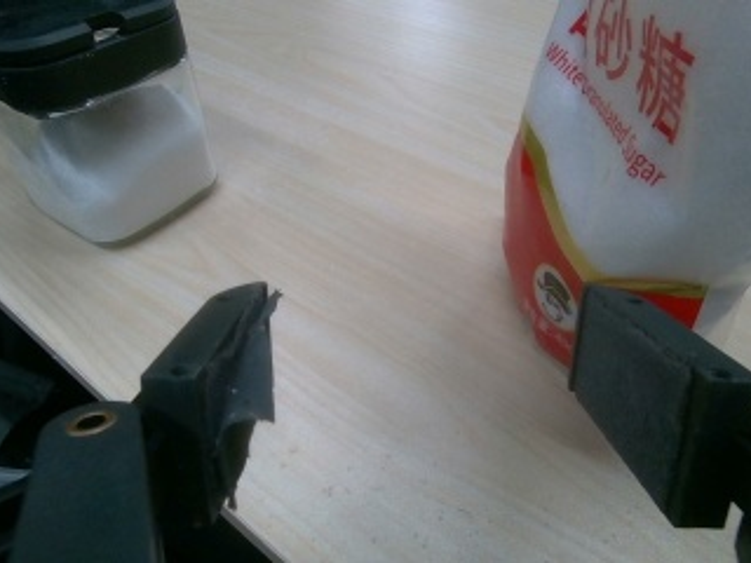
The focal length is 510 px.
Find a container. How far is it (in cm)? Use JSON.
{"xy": [73, 69], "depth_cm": 17.1}
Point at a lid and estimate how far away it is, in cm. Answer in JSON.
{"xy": [48, 52], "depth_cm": 16.7}
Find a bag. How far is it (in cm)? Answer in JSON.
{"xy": [674, 188], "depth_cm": 11.2}
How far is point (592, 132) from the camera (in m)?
0.14
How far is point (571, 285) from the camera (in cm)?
14.8
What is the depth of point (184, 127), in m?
0.22
